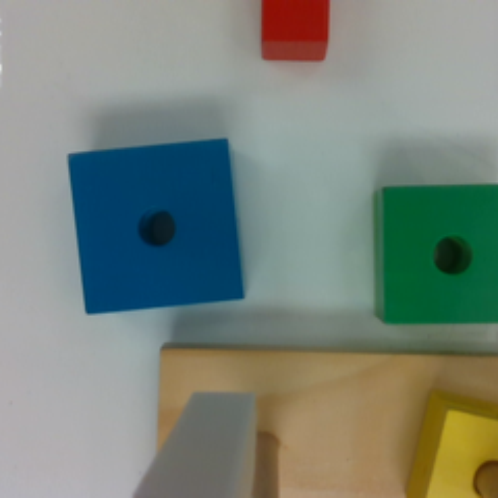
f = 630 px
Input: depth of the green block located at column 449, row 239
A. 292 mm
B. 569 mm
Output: A. 292 mm
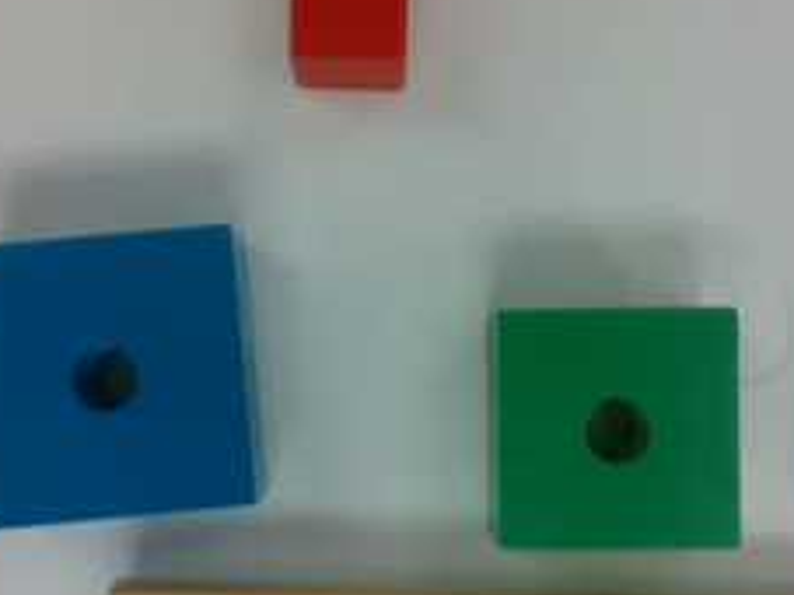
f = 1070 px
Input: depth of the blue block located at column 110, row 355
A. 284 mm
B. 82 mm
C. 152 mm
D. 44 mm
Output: A. 284 mm
